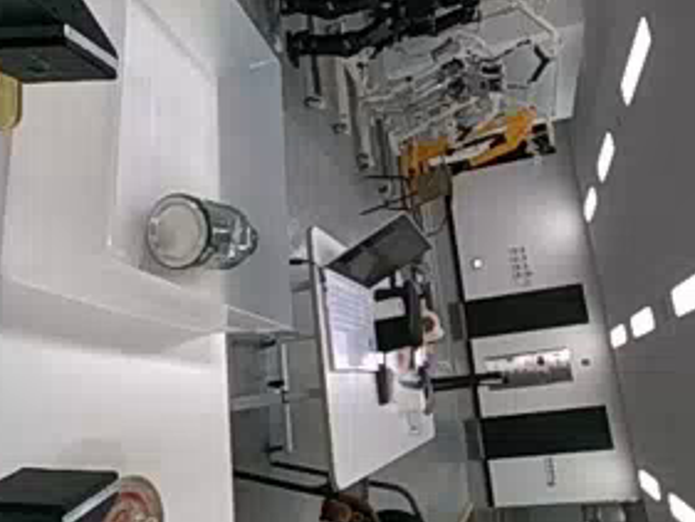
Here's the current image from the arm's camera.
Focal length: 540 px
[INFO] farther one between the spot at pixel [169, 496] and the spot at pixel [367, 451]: the spot at pixel [367, 451]
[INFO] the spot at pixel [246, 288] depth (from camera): 587mm
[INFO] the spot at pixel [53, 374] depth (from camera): 379mm
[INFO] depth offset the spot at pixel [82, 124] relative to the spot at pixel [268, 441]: -1980mm
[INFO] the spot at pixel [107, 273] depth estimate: 334mm
